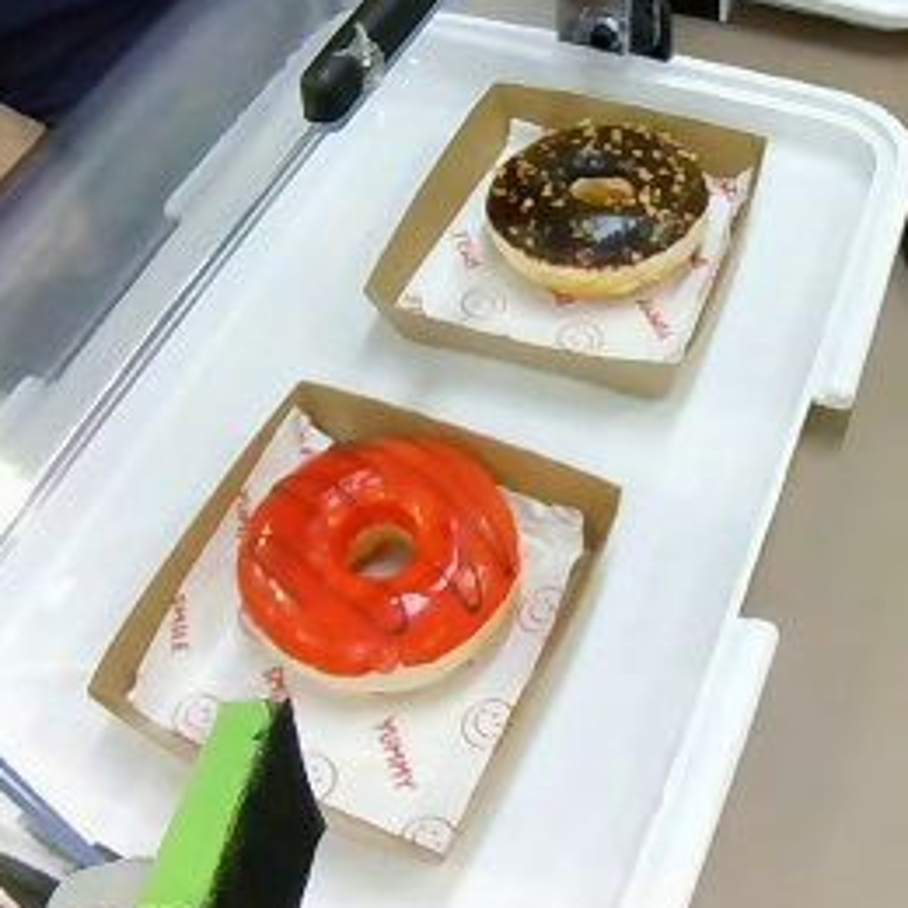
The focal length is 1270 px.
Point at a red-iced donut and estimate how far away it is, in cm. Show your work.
Position in the image: (354, 626)
Edge pixels: (239, 565), (518, 565)
Span in the image = 518 - 239 = 279 px
Real span ≈ 9.3 cm
Depth = focal length · real span / span in the image = 1270 · 9.3 / 279 = 42.3 cm
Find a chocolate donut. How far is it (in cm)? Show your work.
Position in the image: (602, 204)
Edge pixels: (487, 209), (707, 209)
Span in the image = 707 - 487 = 220 px
Real span ≈ 9.4 cm
Depth = focal length · real span / span in the image = 1270 · 9.4 / 220 = 54.3 cm
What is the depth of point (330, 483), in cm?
42.6
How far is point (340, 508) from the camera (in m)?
0.42
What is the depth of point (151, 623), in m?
0.41
